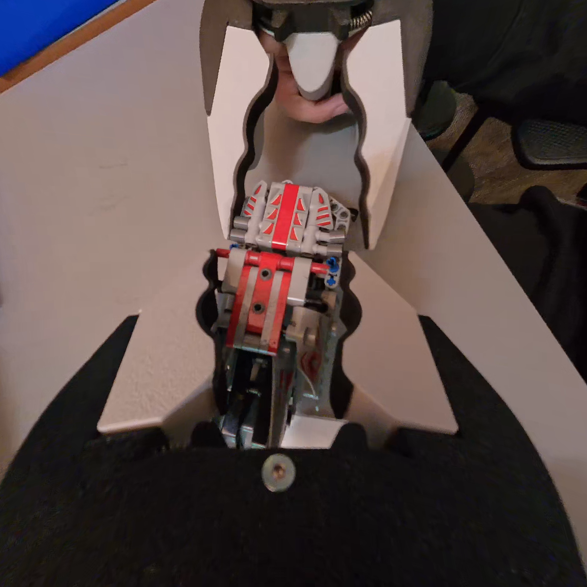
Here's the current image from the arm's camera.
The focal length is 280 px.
Point (x=119, y=23) sits 0.271m from the camera.
Measured from the camera, point (x=423, y=207) is 0.216m away.
From the camera's viewpoint, the farther of point (x=288, y=215) and point (x=577, y=122) is point (x=577, y=122).
